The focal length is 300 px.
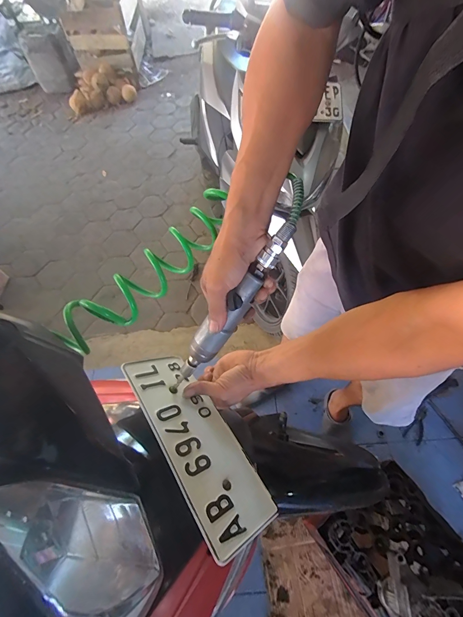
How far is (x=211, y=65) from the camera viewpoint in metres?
1.446

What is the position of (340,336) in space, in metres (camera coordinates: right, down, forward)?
(0.129, 0.034, 0.360)

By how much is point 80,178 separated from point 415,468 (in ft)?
9.031

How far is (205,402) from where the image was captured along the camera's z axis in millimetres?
462

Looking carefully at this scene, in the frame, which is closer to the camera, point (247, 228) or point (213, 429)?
point (247, 228)

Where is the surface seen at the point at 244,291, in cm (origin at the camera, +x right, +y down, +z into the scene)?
(1.6, -2.1, 35.9)

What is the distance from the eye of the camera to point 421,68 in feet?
0.592

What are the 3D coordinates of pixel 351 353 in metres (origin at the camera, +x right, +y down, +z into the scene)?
(0.140, 0.052, 0.352)

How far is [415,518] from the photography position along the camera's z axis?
86.3cm

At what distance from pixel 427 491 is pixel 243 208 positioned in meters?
1.339

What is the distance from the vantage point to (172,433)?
15.60 inches

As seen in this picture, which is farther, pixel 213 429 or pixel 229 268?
pixel 213 429

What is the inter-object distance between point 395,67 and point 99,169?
260.1 cm

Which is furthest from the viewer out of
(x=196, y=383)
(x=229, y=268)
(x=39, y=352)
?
(x=196, y=383)

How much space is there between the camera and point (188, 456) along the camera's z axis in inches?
15.09

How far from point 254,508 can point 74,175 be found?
2.705 meters

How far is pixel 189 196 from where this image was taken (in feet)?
6.818

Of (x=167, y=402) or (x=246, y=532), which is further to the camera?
(x=167, y=402)

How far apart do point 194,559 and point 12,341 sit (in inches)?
13.10

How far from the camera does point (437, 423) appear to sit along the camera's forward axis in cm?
124.8

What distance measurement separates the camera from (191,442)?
400mm

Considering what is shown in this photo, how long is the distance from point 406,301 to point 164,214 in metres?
1.905

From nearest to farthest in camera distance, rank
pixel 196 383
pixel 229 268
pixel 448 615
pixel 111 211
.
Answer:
pixel 229 268, pixel 196 383, pixel 448 615, pixel 111 211
